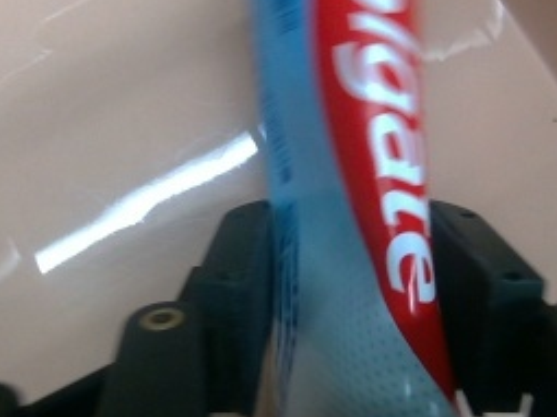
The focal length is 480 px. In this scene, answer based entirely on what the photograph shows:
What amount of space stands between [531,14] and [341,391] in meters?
0.121

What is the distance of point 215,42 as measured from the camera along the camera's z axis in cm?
13.5

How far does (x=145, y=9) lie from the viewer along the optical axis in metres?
0.137

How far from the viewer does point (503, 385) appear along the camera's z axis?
0.244ft

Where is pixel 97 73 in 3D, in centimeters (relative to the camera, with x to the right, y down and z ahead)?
(-5.0, -3.8, 13.5)

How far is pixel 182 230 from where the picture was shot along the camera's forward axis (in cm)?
13.0

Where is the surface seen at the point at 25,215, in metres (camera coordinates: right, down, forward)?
(-0.068, 0.002, 0.131)

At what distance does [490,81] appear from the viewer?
0.133 meters

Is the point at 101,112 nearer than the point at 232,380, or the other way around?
the point at 232,380

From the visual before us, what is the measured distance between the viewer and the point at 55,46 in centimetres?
13.6

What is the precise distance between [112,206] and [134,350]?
2.94 inches

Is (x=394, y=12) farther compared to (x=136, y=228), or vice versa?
(x=136, y=228)

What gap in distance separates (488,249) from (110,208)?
0.319ft

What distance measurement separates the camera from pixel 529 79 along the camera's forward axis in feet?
0.434

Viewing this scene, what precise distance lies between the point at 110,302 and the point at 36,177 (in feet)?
0.129

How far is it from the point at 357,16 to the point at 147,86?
0.075 metres

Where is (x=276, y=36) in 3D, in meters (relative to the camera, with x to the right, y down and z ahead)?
(0.000, -0.031, 0.086)

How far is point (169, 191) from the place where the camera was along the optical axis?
13.2 cm

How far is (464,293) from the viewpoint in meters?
0.078

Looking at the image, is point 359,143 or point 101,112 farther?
point 101,112

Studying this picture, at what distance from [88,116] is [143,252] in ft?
0.132
